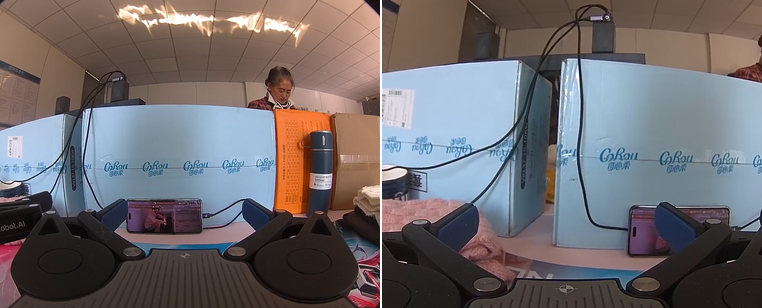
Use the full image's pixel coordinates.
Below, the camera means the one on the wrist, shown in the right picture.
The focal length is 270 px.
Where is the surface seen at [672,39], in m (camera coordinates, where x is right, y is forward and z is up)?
(1.574, 3.726, 1.766)

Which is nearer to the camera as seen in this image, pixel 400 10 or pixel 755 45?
pixel 400 10

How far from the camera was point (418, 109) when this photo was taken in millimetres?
428

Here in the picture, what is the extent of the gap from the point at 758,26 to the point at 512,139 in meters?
4.202

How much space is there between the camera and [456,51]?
297.4 centimetres

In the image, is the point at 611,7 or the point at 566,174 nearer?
the point at 566,174

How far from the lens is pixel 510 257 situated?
0.329m

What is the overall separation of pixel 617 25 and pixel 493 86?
399.2cm

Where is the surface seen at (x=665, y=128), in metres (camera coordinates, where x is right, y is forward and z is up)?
(0.136, 0.373, 0.036)

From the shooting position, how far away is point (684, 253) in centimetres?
7.6

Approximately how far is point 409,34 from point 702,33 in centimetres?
404.3

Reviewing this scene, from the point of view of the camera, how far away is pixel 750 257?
66 millimetres

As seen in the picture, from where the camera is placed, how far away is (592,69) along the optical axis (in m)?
0.367

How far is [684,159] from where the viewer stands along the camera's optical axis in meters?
0.375

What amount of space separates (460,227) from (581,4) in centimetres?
369.9

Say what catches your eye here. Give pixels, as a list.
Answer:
- pink cable-knit sweater (385, 221)

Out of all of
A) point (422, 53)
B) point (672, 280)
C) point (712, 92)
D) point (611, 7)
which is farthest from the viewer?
point (611, 7)

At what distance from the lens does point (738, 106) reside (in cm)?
37.2
